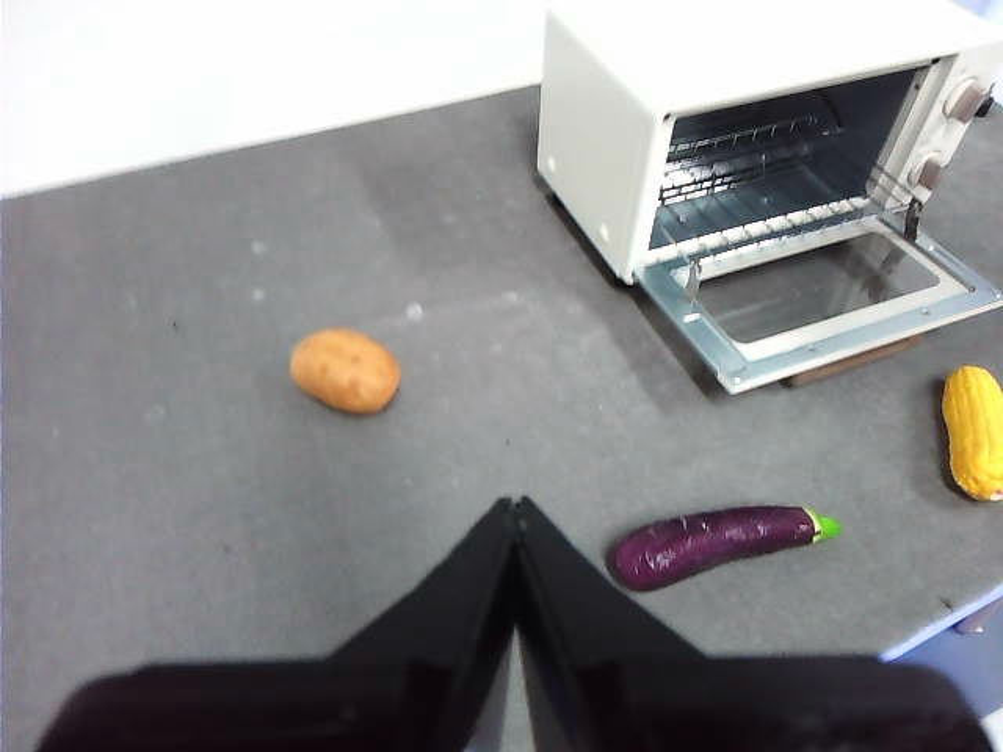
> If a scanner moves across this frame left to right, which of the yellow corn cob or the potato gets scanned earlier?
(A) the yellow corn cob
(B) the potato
B
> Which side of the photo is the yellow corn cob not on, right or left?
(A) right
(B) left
B
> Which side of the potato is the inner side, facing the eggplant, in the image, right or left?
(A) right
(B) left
A
